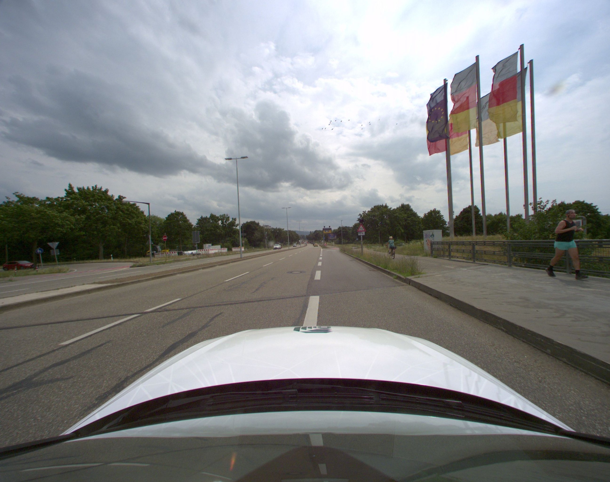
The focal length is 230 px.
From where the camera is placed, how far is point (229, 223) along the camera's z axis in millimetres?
68510

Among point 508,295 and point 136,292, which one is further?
point 136,292

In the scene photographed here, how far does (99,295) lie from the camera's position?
724 cm

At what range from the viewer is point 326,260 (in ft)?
65.4

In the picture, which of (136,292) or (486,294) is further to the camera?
(136,292)

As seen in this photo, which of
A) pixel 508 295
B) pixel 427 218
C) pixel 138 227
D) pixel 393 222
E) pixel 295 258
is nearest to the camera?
pixel 508 295

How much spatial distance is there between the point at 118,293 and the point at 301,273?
6988 mm

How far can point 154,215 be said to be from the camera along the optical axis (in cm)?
7390

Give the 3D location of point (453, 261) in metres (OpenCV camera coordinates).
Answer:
(7.59, 1.15, 12.03)

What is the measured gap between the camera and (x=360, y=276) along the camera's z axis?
10.1 meters

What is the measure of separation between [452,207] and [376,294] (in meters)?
25.6

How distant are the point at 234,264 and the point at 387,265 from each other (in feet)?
37.9

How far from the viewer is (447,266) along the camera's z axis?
411 inches

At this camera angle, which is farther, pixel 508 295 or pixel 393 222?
pixel 393 222

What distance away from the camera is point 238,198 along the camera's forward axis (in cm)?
2323

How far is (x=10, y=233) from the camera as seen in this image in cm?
2876

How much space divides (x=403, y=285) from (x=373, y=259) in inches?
223

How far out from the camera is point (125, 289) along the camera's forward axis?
8210 millimetres

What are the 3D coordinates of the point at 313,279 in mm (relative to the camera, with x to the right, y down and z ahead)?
(158, 1645, 9471)

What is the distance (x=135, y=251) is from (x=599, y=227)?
11577 cm

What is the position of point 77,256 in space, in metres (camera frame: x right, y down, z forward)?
(-53.23, 3.82, 52.40)

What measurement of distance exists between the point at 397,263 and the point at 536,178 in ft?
85.8

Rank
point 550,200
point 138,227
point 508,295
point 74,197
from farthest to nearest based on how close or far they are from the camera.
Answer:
point 138,227, point 74,197, point 550,200, point 508,295
